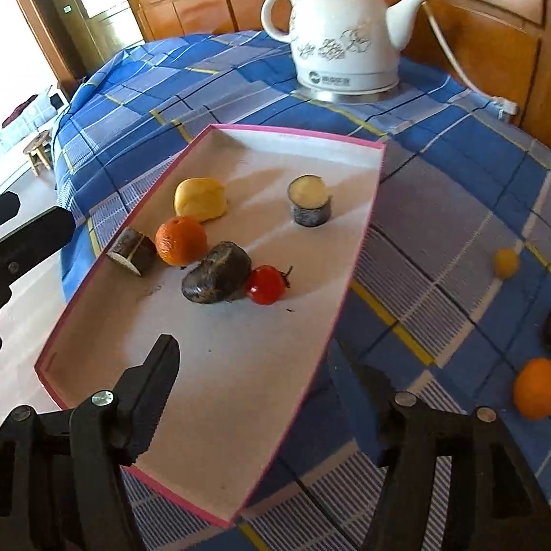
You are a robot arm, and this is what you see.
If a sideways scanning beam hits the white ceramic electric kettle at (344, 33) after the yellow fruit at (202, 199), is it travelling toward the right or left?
Right
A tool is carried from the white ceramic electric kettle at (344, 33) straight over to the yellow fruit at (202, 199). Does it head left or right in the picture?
Left
